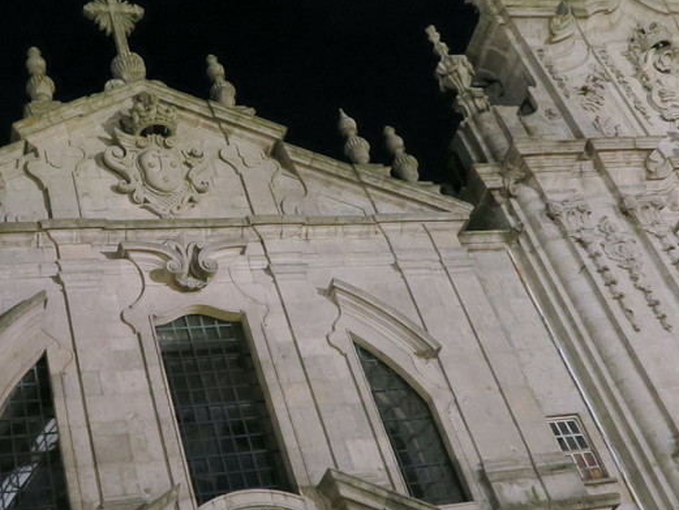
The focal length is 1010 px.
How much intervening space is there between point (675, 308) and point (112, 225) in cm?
887

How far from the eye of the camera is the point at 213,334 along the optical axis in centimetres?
1440

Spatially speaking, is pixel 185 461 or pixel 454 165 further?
pixel 454 165

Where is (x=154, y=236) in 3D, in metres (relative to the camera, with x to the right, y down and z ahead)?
(-2.73, -0.27, 14.74)

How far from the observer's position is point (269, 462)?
13301 millimetres

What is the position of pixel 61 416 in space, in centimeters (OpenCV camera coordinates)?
(-346, 202, 1242)

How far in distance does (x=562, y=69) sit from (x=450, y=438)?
943cm

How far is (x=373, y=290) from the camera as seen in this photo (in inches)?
613

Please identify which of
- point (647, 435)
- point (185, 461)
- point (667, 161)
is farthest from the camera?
point (667, 161)

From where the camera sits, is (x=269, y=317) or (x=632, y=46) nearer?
(x=269, y=317)

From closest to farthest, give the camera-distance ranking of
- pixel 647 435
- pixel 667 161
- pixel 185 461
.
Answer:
pixel 185 461 → pixel 647 435 → pixel 667 161

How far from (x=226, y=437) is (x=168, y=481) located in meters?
1.28

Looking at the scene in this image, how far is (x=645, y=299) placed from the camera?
1637cm

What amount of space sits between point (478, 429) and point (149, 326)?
4798 millimetres

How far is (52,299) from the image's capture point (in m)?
13.6

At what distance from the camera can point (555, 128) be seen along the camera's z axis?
19371 mm

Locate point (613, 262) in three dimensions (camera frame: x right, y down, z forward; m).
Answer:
(4.38, 0.12, 16.71)

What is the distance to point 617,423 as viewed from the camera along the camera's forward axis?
15213 mm

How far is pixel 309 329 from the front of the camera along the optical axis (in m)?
14.6

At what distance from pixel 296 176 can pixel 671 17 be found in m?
10.7

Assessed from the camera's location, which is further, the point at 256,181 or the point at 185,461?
the point at 256,181

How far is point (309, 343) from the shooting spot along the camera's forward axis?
14.4m

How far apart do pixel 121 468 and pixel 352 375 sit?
3.69 metres
